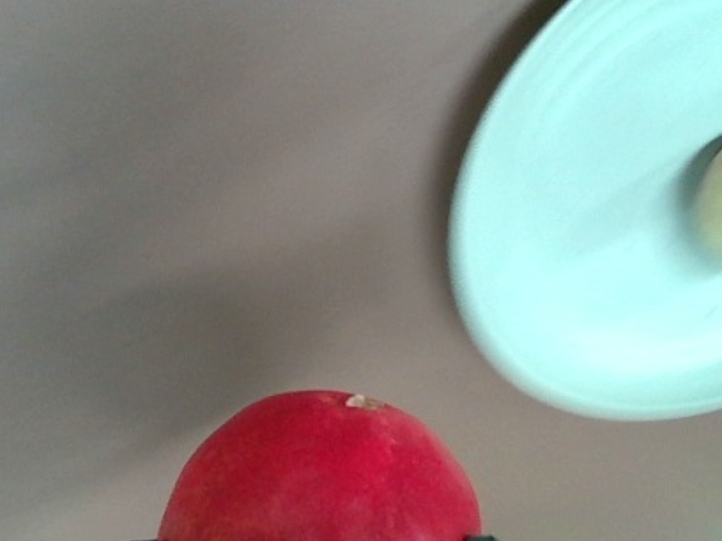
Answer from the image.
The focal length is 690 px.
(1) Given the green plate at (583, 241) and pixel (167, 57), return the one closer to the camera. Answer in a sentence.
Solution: I'd say pixel (167, 57).
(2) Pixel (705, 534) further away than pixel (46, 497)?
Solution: yes
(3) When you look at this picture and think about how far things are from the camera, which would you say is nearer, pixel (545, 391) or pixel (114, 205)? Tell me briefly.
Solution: Pixel (114, 205), I think.
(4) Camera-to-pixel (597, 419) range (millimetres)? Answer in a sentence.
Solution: The depth is 369 mm.
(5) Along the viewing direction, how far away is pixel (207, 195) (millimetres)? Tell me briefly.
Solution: Maybe 280 mm.
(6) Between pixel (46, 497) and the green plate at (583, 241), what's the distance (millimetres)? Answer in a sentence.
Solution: I'd say 306 mm.
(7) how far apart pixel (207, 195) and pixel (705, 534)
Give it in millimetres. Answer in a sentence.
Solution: I get 385 mm.
